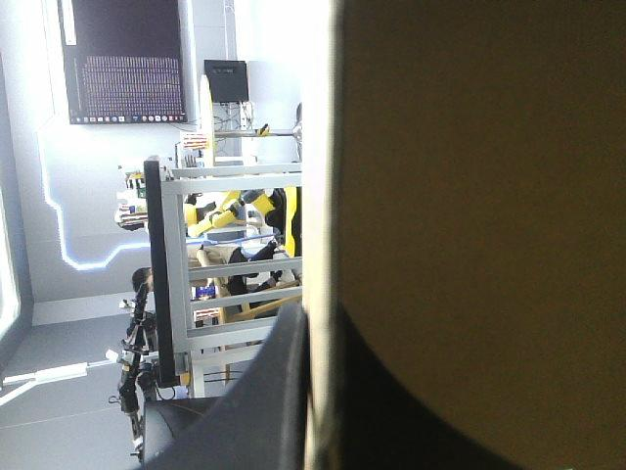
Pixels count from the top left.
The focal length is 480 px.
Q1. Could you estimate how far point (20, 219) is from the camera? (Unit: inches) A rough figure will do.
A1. 221

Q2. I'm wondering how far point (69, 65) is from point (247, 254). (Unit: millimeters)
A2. 3053

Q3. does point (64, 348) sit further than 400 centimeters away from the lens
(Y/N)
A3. Y

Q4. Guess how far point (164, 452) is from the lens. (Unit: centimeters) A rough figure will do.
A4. 6

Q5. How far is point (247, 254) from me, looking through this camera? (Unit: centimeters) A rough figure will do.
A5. 471

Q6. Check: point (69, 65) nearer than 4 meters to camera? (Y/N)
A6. N

